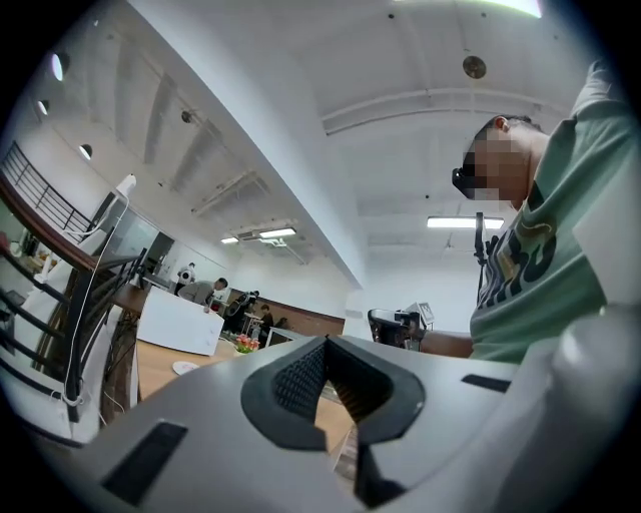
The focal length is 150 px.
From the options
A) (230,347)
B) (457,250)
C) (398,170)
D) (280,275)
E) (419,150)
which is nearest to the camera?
(230,347)

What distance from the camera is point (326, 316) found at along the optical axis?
3.68 metres

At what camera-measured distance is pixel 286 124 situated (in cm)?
116.8

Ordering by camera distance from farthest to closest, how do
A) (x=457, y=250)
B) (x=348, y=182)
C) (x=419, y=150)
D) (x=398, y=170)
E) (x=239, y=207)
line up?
(x=239, y=207) → (x=457, y=250) → (x=348, y=182) → (x=398, y=170) → (x=419, y=150)

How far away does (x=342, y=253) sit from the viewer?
7.237 ft

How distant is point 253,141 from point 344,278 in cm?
343.5

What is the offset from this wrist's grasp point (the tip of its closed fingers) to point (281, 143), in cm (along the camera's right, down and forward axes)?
(-36.2, -108.7, 102.4)

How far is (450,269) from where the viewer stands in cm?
269.5

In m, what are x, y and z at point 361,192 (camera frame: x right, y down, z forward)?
(0.714, -1.221, 2.585)

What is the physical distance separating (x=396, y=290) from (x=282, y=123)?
3375 mm

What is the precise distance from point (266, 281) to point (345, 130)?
4693 mm

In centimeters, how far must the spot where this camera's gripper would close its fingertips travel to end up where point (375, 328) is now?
31.3

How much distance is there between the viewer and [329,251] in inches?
83.13

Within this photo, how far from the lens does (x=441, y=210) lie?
2253mm

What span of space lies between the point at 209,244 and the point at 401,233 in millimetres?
6590

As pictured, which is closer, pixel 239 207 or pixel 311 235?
pixel 311 235

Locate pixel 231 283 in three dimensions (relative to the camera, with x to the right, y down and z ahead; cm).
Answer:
(-383.6, 99.2, 589.4)

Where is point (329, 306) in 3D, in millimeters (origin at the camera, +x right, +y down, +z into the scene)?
(180, 1156, 3690)

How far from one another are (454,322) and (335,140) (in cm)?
376.6

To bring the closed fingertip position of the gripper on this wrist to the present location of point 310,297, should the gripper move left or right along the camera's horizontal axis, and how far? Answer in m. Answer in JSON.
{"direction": "left", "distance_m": 0.300}

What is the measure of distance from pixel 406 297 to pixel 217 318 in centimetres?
323.2

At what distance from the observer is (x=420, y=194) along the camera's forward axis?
219.7cm

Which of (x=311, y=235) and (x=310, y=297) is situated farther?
(x=310, y=297)

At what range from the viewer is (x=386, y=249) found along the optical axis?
11.166 feet

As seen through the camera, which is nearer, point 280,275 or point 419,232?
point 419,232

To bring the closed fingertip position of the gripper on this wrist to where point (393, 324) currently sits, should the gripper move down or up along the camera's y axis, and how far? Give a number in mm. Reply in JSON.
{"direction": "down", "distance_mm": 105}

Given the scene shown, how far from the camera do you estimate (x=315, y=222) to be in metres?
1.60
